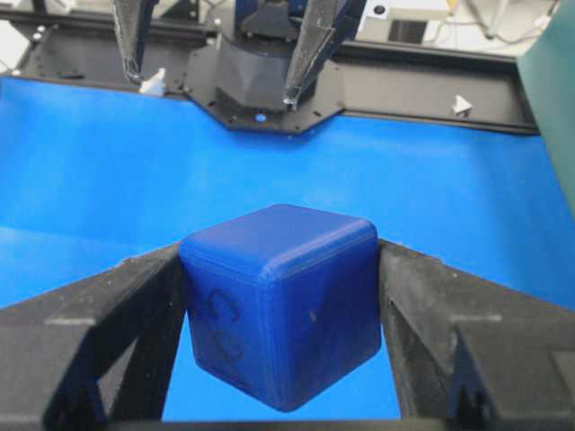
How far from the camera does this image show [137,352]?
4.73 inches

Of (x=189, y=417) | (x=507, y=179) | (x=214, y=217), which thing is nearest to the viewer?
(x=189, y=417)

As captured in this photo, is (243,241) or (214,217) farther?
(214,217)

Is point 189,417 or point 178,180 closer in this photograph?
point 189,417

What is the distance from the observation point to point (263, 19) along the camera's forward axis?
0.64 meters

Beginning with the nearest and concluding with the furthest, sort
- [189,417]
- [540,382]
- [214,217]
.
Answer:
[540,382]
[189,417]
[214,217]

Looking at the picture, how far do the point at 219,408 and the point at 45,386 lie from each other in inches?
15.99

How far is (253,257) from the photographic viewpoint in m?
0.12

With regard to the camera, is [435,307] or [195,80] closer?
[435,307]

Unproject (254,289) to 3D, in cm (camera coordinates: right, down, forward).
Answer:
(-0.6, 1.4, 11.9)

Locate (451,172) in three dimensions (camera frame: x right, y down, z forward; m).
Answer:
(0.194, -0.057, 0.669)

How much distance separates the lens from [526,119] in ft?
2.43

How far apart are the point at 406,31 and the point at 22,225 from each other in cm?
74.3

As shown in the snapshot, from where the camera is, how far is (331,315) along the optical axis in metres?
0.13

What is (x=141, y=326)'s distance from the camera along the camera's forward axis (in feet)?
0.35

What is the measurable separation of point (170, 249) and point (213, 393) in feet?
1.17

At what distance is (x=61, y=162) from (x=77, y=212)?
75 millimetres

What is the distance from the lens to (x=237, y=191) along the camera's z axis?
24.39 inches

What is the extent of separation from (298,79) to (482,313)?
163 mm

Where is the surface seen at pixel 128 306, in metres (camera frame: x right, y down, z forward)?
(-0.026, 0.014, 0.099)

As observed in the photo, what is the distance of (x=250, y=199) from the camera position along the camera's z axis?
614 millimetres

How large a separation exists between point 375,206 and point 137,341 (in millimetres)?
527

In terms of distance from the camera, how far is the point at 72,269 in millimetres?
536
